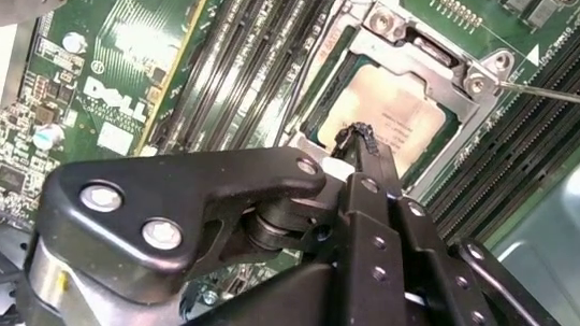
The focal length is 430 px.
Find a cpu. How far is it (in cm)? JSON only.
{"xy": [404, 125], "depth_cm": 17.8}
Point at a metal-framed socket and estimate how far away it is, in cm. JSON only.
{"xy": [390, 28], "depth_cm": 16.1}
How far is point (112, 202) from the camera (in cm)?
7.2
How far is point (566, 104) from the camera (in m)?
0.181
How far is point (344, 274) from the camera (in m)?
0.082
